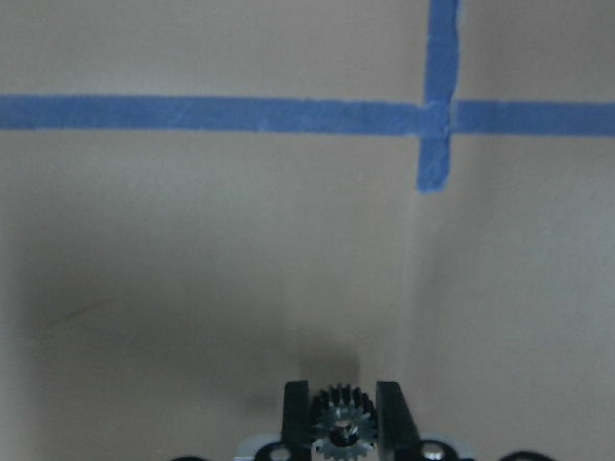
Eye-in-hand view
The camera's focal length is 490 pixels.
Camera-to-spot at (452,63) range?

145 mm

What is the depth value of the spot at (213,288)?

157 mm

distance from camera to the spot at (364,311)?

159 mm

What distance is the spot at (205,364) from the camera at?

162 mm

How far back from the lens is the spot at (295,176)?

151 mm

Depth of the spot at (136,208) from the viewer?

152 mm

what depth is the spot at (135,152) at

149 mm

